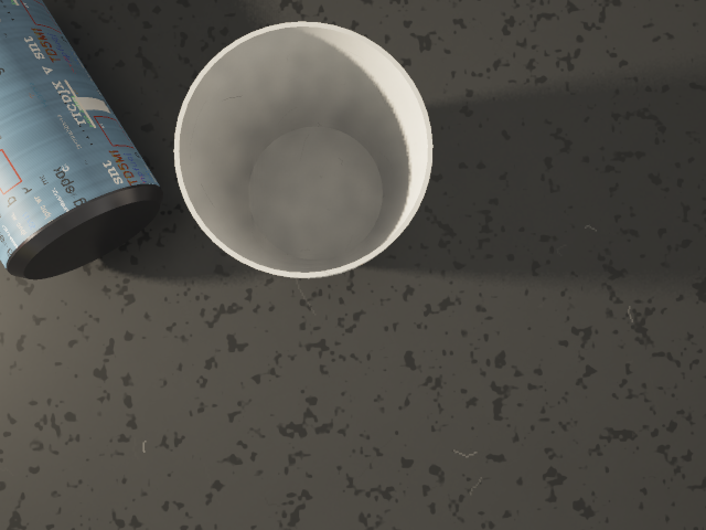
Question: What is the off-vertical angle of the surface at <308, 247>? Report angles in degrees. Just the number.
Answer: 90

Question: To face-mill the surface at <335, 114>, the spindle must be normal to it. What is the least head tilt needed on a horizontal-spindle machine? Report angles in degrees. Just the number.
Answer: 10

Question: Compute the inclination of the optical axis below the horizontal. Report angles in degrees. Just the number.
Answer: 87

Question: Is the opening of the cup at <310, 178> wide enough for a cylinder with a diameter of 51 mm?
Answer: Yep.

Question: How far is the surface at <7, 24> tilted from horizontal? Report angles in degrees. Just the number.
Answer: 40

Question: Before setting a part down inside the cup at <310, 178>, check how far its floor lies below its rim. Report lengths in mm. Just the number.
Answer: 87

